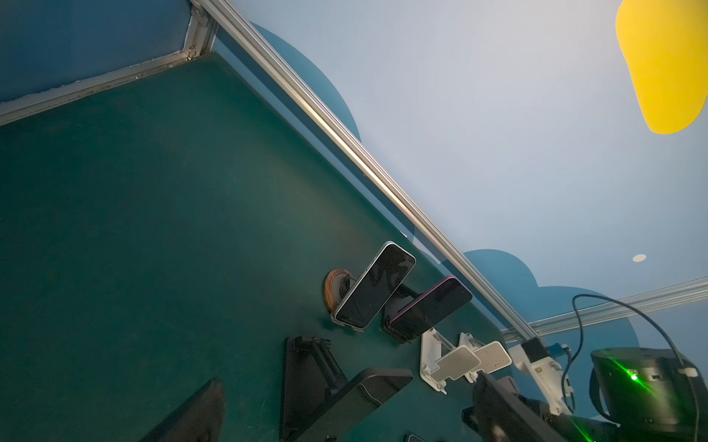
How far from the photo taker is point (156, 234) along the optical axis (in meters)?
0.277

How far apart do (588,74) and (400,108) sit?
30.0 centimetres

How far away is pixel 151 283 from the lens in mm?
256

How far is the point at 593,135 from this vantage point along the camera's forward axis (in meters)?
0.455

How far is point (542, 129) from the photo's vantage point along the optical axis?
464 millimetres

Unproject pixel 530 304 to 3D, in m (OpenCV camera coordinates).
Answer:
(0.557, 0.207, 0.767)

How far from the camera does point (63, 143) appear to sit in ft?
0.841

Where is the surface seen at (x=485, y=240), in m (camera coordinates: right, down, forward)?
(0.353, 0.018, 0.648)

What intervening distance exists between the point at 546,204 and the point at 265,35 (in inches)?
26.21

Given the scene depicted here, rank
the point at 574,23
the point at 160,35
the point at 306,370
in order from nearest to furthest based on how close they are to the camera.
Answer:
the point at 306,370, the point at 574,23, the point at 160,35

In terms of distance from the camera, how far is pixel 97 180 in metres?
0.262

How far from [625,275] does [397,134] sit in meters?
0.686

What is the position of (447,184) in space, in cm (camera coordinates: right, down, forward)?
(22.3, -10.5, 56.9)

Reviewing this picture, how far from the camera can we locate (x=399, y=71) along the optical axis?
448 millimetres

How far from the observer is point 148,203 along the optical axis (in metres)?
0.285

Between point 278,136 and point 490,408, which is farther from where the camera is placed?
point 278,136

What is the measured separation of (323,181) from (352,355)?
1.046 ft

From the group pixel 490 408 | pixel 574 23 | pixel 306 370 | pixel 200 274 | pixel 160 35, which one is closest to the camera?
pixel 490 408

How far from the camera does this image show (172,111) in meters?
0.355

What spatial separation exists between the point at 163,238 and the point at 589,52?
2.136 feet

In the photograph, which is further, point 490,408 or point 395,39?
point 395,39

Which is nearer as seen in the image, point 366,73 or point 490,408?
point 490,408

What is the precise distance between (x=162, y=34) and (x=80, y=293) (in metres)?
0.402
